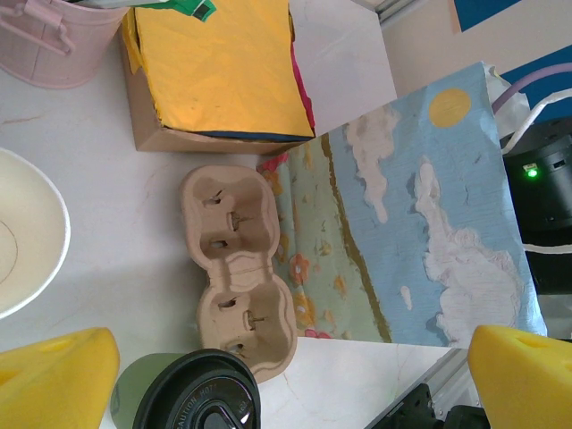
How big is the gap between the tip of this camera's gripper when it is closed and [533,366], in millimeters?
54

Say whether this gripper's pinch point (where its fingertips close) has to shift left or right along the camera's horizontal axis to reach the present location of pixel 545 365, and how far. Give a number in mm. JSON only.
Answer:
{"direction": "right", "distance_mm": 49}

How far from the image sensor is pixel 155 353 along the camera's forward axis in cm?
32.0

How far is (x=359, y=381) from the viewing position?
1.618 ft

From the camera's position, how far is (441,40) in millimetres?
723

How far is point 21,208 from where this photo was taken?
21.7 centimetres

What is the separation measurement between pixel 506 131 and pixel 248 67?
273mm

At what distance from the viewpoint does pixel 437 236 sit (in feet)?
0.89

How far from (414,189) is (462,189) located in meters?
0.04

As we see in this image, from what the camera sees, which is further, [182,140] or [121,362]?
[182,140]

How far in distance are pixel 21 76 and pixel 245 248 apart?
0.25 m

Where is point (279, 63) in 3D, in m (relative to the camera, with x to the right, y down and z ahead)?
(-0.009, -0.185, 0.429)

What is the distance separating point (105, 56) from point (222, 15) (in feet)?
0.43

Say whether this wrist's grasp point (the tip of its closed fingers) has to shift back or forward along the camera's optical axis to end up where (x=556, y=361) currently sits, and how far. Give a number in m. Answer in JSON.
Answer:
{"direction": "back", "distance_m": 0.024}

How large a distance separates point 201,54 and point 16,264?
25.0 cm

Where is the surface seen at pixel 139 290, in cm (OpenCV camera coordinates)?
(-13.5, 7.0, 32.2)

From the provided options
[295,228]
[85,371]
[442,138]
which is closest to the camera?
[85,371]

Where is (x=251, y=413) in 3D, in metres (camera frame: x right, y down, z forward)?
(-0.024, 0.136, 0.238)

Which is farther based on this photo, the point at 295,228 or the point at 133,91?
the point at 295,228

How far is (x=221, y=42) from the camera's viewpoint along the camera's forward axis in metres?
0.37

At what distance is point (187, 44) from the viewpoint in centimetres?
34.5

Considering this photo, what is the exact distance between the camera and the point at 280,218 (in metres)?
0.41

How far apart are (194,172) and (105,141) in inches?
3.46

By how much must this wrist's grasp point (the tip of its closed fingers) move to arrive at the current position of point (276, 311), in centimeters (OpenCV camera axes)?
(-1.2, 6.6, 27.0)

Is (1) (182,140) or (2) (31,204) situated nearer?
(2) (31,204)

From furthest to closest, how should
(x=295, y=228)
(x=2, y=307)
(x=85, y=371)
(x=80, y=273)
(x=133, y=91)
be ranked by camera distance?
(x=295, y=228), (x=133, y=91), (x=80, y=273), (x=2, y=307), (x=85, y=371)

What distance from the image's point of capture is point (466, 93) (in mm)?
257
